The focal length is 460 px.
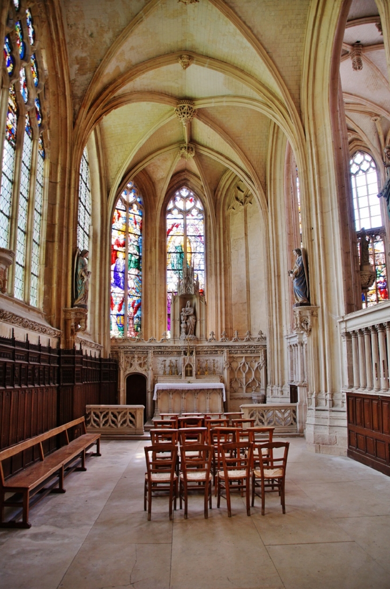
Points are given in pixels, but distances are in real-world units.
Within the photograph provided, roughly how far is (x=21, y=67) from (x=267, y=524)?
9.43m

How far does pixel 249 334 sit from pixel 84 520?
42.0 feet

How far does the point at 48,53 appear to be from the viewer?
38.3 feet

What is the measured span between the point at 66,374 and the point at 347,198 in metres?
8.19

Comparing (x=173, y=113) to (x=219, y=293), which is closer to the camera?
(x=173, y=113)

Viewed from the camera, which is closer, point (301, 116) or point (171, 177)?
point (301, 116)

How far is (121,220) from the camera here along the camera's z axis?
67.9ft

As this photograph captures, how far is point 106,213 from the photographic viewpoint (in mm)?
17922

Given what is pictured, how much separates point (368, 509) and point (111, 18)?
12.9 m

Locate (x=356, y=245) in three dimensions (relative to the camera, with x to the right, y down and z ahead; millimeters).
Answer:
(3920, -1203, 11234)

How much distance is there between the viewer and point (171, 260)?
2203 centimetres

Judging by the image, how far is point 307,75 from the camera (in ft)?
41.7

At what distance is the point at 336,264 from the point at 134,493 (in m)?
7.26

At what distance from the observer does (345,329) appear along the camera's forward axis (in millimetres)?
10312

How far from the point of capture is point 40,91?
11.0 metres

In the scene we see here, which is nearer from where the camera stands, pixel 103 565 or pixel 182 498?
pixel 103 565

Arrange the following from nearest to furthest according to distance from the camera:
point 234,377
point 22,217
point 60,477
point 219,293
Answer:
1. point 60,477
2. point 22,217
3. point 234,377
4. point 219,293

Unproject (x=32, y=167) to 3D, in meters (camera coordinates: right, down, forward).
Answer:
(-3.70, -2.91, 10.55)

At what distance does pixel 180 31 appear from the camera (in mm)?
13578

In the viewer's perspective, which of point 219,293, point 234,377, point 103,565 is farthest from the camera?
point 219,293

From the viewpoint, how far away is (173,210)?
22.6 metres

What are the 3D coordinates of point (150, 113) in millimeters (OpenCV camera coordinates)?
(-1658, -6740, 17156)

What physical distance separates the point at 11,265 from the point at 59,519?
497 centimetres
